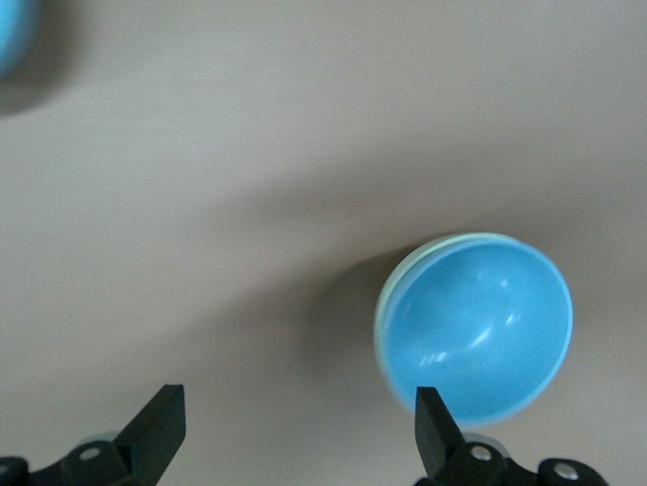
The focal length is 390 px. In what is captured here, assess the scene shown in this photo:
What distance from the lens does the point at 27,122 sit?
263 millimetres

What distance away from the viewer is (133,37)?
0.257 m

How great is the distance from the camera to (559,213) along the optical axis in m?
0.324

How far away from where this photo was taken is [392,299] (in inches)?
10.68

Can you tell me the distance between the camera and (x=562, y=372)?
36.8cm

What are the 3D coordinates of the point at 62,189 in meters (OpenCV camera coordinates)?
(-0.189, -0.041, 0.278)

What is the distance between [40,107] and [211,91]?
0.113m

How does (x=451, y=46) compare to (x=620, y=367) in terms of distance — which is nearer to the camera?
(x=451, y=46)

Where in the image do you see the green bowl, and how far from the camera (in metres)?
(395, 274), 0.291 metres

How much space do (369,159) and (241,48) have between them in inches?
4.65

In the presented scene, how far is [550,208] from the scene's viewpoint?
32.1 centimetres

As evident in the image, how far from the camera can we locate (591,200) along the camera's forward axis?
324mm

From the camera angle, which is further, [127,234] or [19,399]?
[19,399]

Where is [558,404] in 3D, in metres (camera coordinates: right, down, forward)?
(0.226, 0.153, 0.378)

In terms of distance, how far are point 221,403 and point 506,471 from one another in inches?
11.28

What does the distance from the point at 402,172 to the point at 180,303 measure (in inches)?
7.95

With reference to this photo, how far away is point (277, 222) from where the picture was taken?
301 mm
